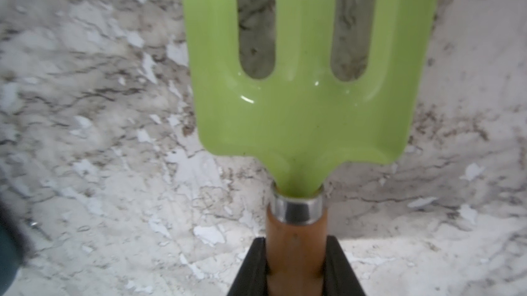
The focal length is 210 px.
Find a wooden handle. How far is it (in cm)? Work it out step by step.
Location: (294, 243)
Endpoints: (267, 264), (322, 265)
Apparent size = sqrt((322 - 267)^2 + (265 - 264)^2) = 55 px
Real size ≈ 2.0 cm
Depth = focal length * real size / apparent size = 210 * 2.0 / 55 = 7.6 cm
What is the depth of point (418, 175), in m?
0.087
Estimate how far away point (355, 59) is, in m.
0.073
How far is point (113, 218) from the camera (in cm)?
11.0
